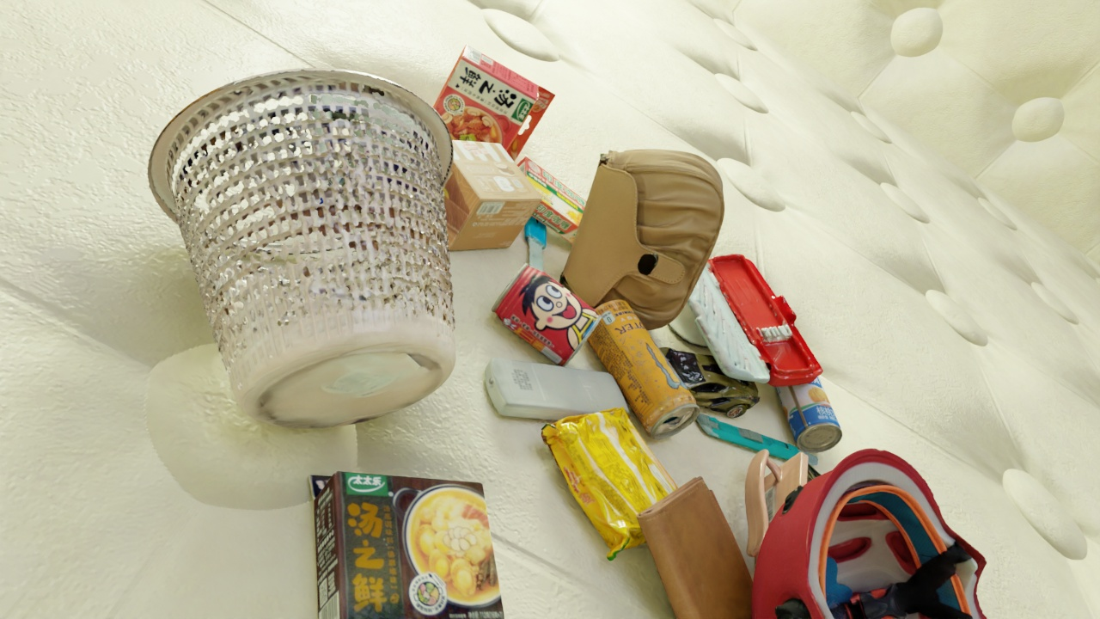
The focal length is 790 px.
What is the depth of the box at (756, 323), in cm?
95.0
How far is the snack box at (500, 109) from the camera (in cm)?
97.2
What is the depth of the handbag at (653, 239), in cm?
85.7
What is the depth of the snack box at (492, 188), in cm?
86.1
